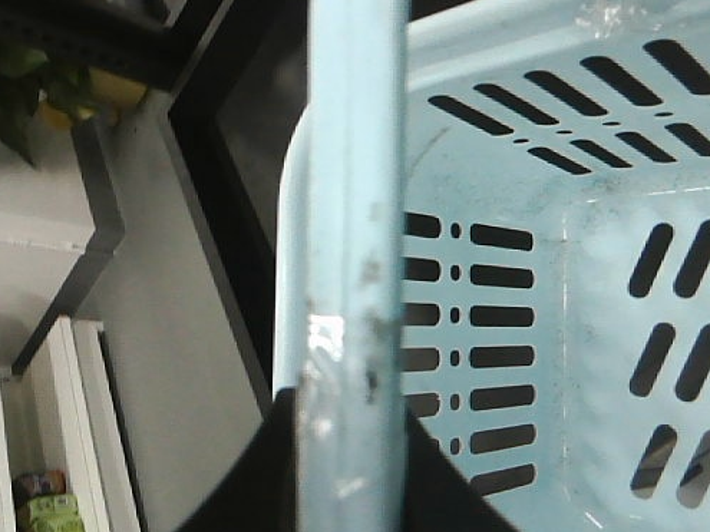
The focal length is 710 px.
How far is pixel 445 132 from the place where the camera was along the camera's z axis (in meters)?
0.243

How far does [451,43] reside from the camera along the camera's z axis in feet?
0.635

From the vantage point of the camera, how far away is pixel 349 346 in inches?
3.17

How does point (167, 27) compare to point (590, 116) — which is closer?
point (590, 116)

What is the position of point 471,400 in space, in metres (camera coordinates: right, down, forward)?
(0.048, 0.055, 0.294)

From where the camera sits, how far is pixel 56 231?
2403 mm

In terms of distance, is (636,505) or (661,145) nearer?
(661,145)

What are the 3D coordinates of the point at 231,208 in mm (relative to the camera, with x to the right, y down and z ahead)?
(-157, -73, 902)

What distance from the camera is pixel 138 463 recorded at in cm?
226.7

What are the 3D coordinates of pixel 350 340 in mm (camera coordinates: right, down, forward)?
(0, 8, 80)

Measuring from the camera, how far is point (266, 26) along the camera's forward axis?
3.065 ft

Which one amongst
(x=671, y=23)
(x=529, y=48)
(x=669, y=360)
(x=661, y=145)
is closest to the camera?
(x=671, y=23)

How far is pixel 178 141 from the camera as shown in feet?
3.111

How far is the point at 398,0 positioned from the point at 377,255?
3.0cm

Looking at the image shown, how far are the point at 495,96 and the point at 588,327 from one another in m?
0.130

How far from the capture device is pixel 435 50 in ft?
0.649

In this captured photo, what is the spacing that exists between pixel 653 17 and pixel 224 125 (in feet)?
2.870

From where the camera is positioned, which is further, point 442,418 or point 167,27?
point 167,27

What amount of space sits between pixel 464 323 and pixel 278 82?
27.10 inches

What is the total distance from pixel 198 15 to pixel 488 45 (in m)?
0.889

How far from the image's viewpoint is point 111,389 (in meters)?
2.446

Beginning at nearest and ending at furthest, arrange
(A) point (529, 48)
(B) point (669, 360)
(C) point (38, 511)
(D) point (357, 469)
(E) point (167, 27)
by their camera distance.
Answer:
(D) point (357, 469), (A) point (529, 48), (B) point (669, 360), (E) point (167, 27), (C) point (38, 511)

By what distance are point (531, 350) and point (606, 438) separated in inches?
1.78
